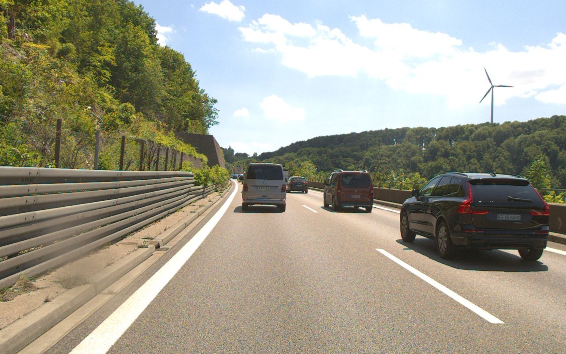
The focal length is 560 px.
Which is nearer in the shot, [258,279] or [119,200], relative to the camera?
[258,279]

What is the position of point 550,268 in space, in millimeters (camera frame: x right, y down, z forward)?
(4646, 1522, 9705)

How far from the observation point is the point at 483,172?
10743mm

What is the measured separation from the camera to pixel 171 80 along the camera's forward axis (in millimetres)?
77106

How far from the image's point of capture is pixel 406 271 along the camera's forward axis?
9088 mm

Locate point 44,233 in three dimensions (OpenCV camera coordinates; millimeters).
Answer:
(-3128, 701, 7316)

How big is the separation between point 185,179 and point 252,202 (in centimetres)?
284

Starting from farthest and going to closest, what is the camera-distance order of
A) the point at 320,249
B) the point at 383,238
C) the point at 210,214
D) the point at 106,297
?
the point at 210,214, the point at 383,238, the point at 320,249, the point at 106,297

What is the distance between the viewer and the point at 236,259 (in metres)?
10.2

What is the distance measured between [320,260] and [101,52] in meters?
46.3

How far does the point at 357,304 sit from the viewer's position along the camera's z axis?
671 centimetres

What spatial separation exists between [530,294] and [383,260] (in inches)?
126

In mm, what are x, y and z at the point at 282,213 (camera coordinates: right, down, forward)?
(-33, 1378, 22266)

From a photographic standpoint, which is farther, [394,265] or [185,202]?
[185,202]

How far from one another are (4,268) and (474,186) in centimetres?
761

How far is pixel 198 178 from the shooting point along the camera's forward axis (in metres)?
30.6

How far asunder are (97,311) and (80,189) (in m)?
2.64

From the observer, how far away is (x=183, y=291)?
7327 mm

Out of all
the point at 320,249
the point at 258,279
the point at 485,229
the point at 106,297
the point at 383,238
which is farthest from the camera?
the point at 383,238

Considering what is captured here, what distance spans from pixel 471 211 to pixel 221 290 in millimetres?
4898

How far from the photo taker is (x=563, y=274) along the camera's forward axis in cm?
921

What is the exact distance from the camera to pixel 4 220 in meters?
5.94

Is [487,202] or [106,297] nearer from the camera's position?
[106,297]
